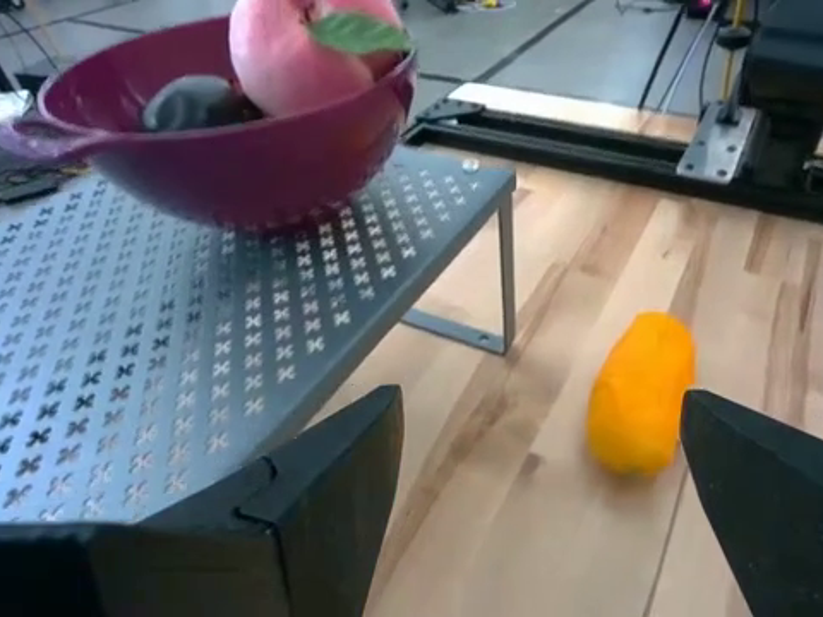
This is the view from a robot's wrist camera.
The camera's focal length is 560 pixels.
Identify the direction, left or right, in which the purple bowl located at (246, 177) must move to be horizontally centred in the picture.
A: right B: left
A
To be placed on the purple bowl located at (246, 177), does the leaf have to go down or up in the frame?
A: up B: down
B
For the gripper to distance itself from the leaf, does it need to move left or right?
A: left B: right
B
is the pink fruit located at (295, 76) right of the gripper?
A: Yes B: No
B
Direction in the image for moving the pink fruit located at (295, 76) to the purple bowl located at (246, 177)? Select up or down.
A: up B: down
B
